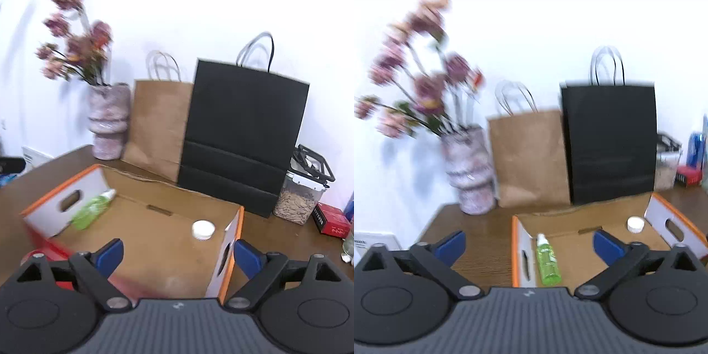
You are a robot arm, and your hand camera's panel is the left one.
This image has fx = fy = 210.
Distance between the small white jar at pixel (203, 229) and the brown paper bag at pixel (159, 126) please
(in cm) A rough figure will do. Looks like 31cm.
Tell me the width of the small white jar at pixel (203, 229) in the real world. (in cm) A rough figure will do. 5cm or so.
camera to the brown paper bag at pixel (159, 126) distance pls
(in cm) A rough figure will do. Looks like 54cm.
